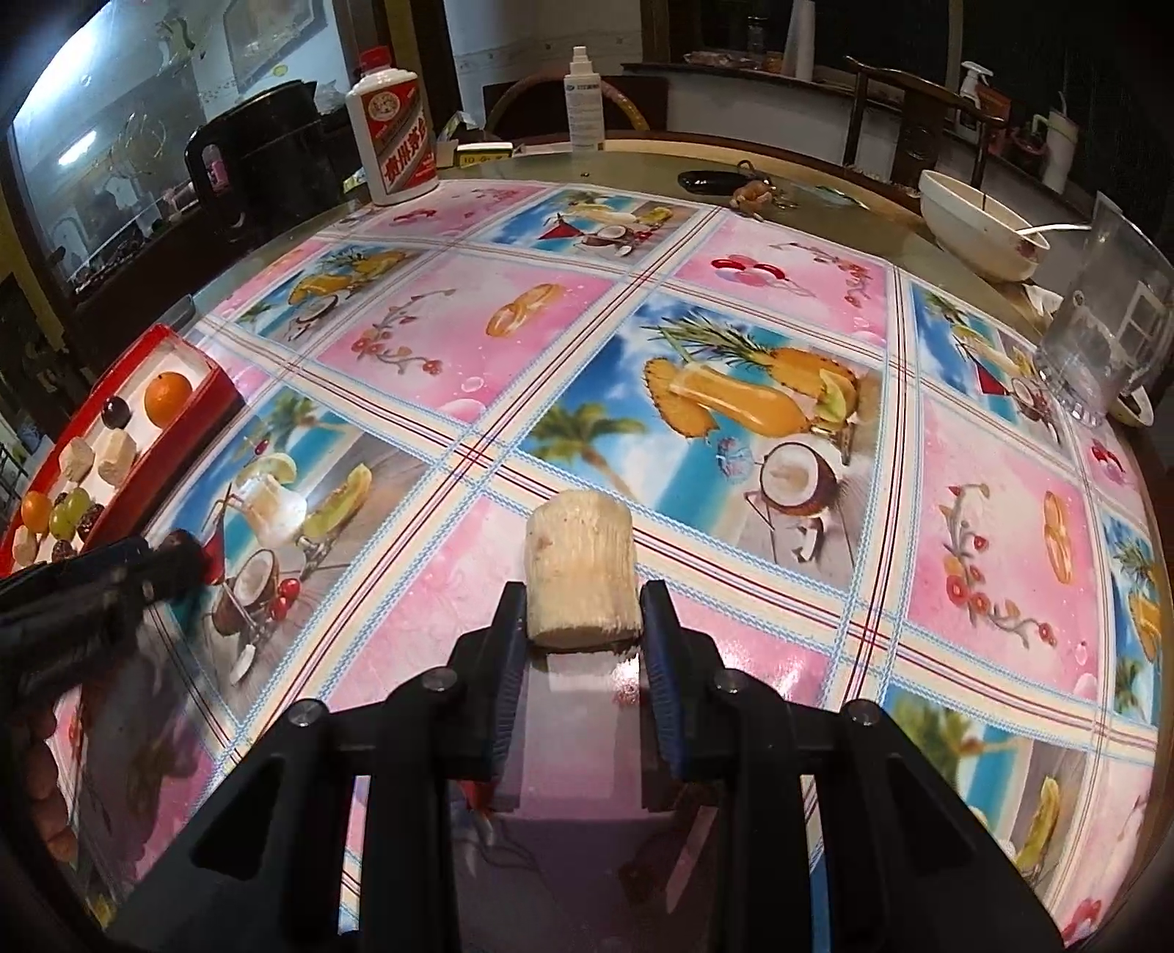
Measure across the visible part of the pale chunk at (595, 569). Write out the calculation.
Real size ≈ 2.8 cm
Endpoints: (524, 572), (636, 568)
Size in pixels = √((636 − 524)² + (572 − 568)²) = 112 px
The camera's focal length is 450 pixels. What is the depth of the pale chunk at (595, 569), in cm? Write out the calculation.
Distance from the camera = focal length × real size ÷ size in pixels = 450 × 2.8 ÷ 112 = 11.2 cm
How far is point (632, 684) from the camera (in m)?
0.115
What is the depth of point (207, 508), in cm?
16.0
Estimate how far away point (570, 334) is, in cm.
20.4
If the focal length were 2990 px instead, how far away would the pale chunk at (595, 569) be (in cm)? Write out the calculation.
Distance from the camera = focal length × real size ÷ size in pixels = 2990 × 2.8 ÷ 112 = 74.8 cm
